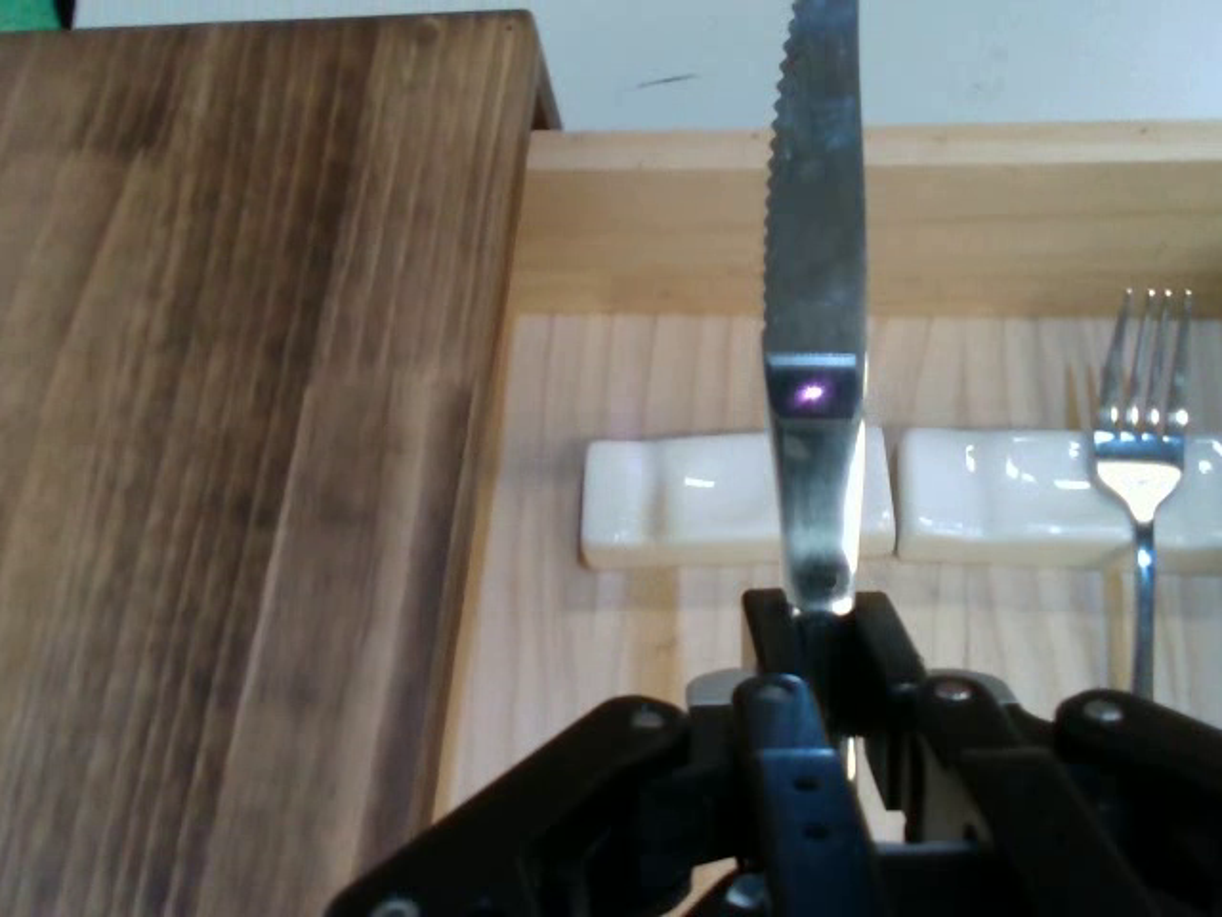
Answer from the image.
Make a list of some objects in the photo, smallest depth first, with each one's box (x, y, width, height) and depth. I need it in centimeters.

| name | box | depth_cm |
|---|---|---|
| silver fork | [1092, 290, 99, 409] | 37.4 |
| white ceramic cutlery rest | [897, 430, 325, 145] | 37.6 |
| light wooden drawer | [437, 124, 785, 688] | 39.0 |
| white ceramic cutlery rest | [580, 428, 315, 139] | 39.2 |

